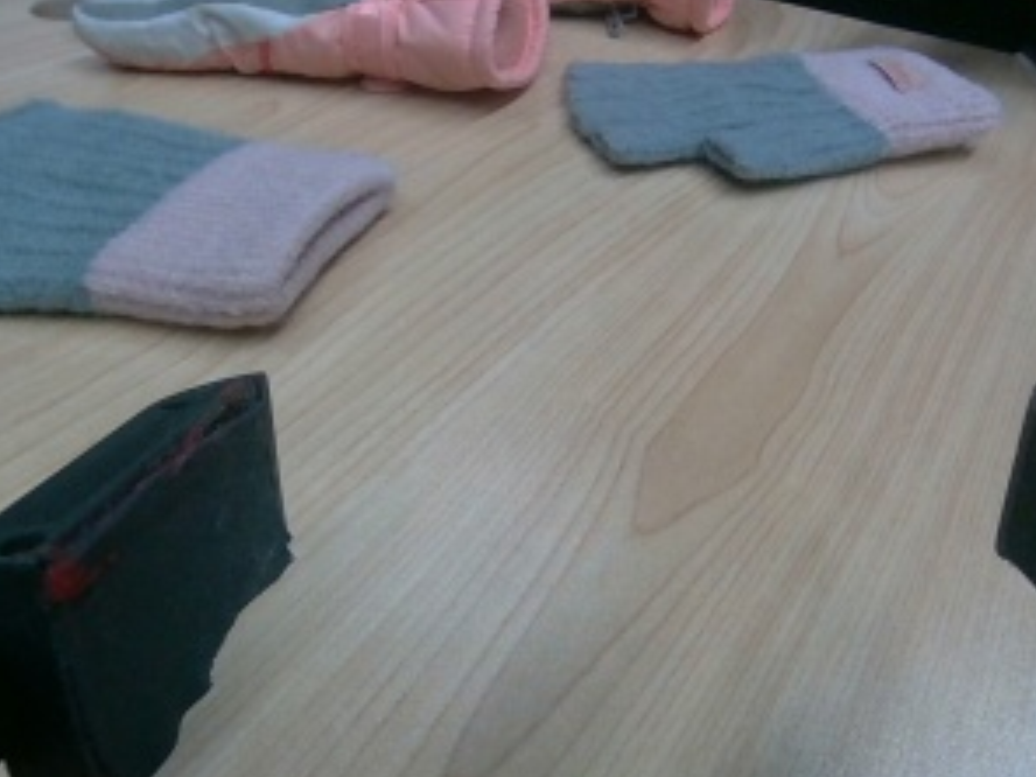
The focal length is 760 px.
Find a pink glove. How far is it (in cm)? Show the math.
Position in the image: (432, 22)
Edges: (75, 26), (544, 26)
Apparent size = 544 − 75 = 469 px
Real size ≈ 19.2 cm
Depth = focal length × real size / apparent size = 760 × 19.2 / 469 = 31.1 cm
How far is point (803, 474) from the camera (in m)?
0.167
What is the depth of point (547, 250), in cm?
23.0
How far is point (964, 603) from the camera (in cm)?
14.4
